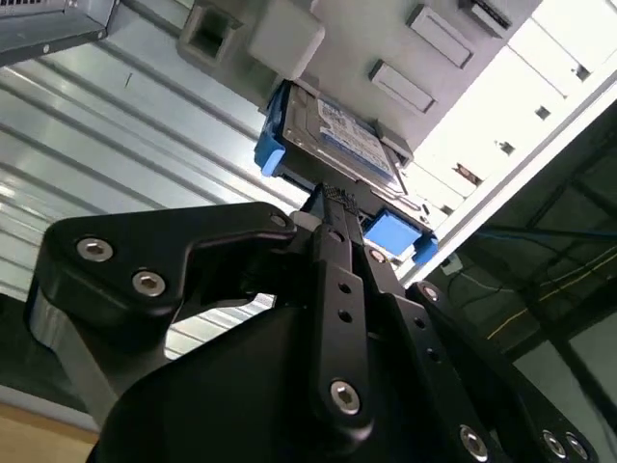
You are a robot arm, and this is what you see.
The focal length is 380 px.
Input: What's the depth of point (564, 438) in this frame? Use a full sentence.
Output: Seen from the camera, point (564, 438) lies at a depth of 8.1 cm.
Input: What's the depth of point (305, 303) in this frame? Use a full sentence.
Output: Seen from the camera, point (305, 303) lies at a depth of 9.4 cm.
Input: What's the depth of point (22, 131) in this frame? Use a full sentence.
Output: Seen from the camera, point (22, 131) lies at a depth of 34.9 cm.
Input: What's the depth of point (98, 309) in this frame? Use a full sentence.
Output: Seen from the camera, point (98, 309) lies at a depth of 6.5 cm.
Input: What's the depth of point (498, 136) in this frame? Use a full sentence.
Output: Seen from the camera, point (498, 136) lies at a depth of 34.9 cm.
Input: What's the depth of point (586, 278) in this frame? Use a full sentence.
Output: Seen from the camera, point (586, 278) lies at a depth of 145.9 cm.
